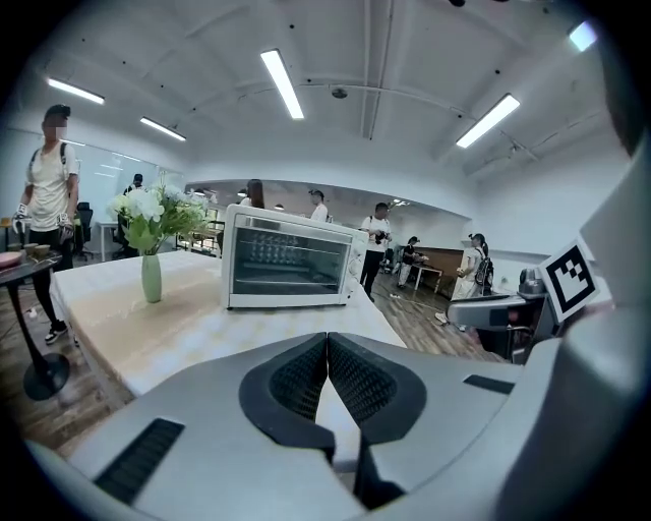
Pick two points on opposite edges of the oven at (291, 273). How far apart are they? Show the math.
Real size ≈ 26.3 cm
Edge pixels: (289, 307), (295, 215)
Apparent size = √((295 − 289)² + (307 − 215)²) = 92 px
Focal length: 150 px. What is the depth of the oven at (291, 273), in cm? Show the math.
Depth = focal length × real size / apparent size = 150 × 26.3 / 92 = 42.9 cm
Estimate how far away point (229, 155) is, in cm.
344.0
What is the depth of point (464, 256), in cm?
348.9
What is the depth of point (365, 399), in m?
0.065
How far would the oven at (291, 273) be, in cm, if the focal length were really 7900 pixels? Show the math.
Depth = focal length × real size / apparent size = 7900 × 26.3 / 92 = 2258.4 cm
